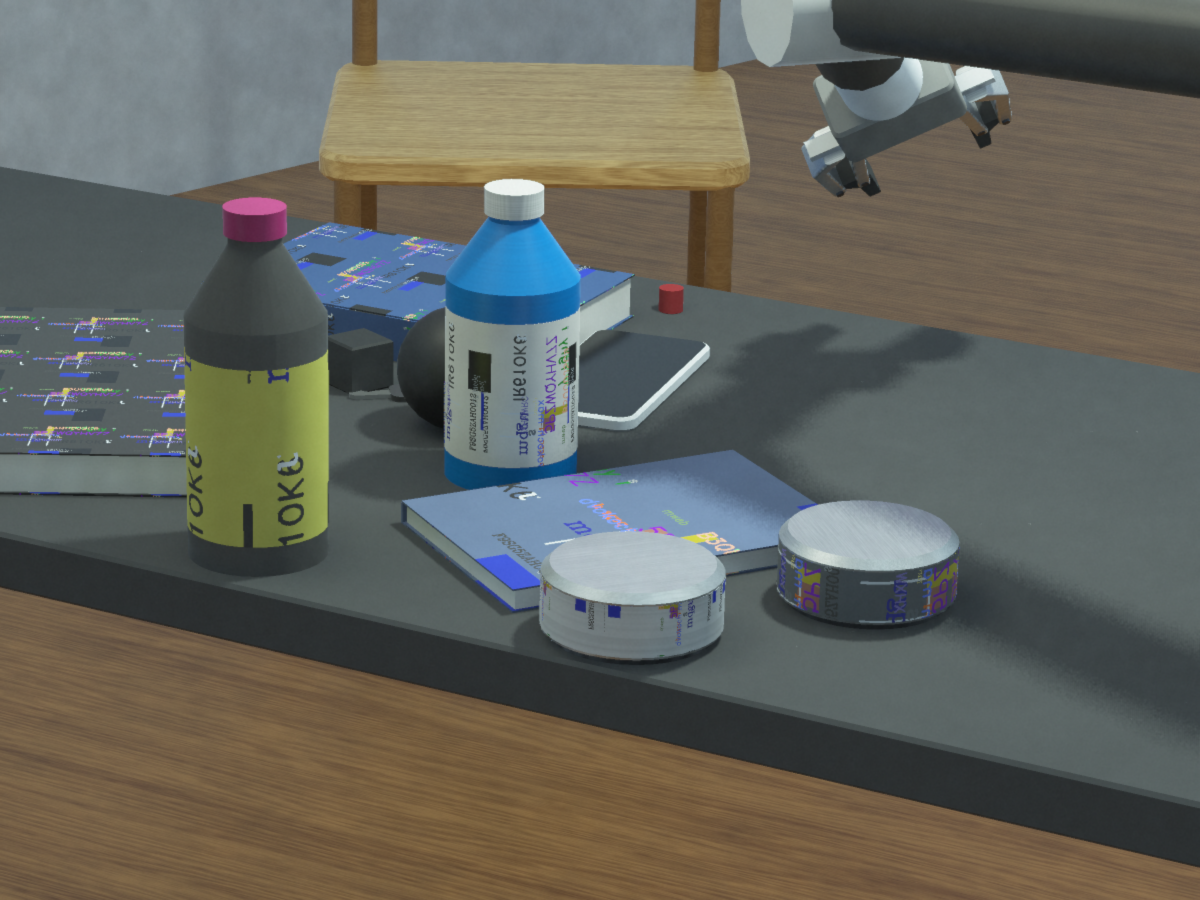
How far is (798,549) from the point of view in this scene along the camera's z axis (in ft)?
5.445

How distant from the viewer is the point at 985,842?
3194 mm

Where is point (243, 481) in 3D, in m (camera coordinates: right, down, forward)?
(-0.168, 0.015, 1.684)

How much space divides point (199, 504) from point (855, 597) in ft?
1.038

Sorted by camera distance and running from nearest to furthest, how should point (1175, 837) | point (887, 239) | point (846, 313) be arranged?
point (1175, 837)
point (846, 313)
point (887, 239)

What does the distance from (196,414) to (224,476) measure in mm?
32

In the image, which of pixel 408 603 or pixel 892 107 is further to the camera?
pixel 892 107

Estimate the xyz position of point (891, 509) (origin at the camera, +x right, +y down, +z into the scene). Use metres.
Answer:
(0.139, 0.028, 1.705)

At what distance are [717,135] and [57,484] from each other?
1.978 meters

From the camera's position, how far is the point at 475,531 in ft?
5.673

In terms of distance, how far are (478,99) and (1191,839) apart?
2422mm

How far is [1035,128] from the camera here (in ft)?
18.326

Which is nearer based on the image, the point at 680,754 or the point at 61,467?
the point at 61,467

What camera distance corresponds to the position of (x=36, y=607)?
366.0 centimetres

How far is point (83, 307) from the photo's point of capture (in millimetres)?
2090

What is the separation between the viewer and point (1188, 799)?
1490 mm

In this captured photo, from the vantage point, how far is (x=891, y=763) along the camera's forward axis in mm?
1549
